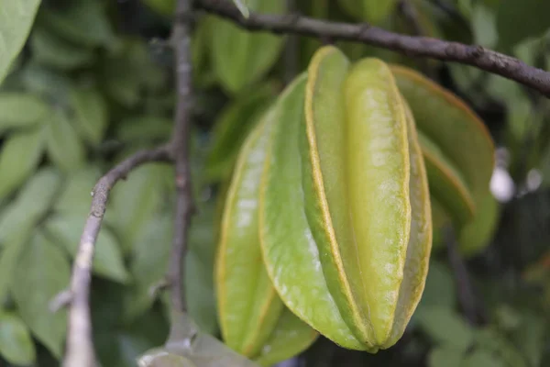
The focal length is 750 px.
**Before I do anything, I need to know how wide the ripe starfruit at pixel (345,204) is. Use inches.**
2.3

**Length of the ripe starfruit at pixel (345,204) (longest side) in inches?**
4.1

**Camera-wise, the green leaf at pixel (41,291) or the ripe starfruit at pixel (345,204), which is closer?**
ripe starfruit

